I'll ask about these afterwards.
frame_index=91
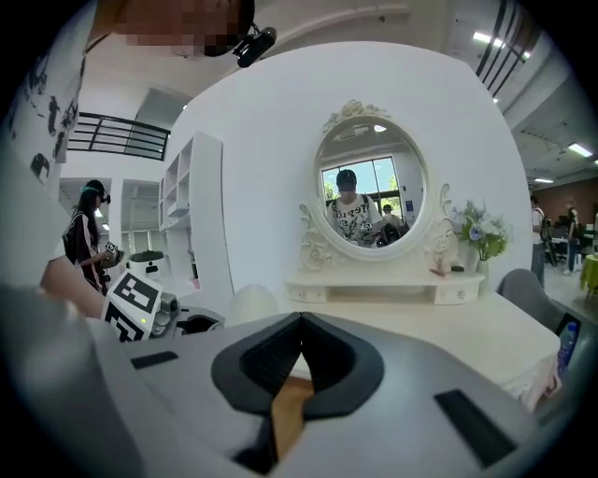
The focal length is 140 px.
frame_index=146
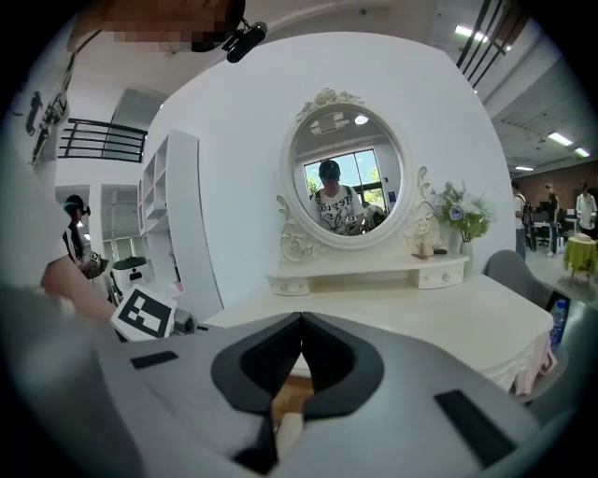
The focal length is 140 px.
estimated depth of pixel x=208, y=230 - 89.2 cm
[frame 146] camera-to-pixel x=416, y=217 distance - 42.9 cm
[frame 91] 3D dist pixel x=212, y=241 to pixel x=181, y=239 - 67.6 cm
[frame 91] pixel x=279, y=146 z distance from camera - 69.2 cm
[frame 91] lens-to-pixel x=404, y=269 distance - 46.2 cm
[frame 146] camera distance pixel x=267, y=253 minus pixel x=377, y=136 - 24.9 cm
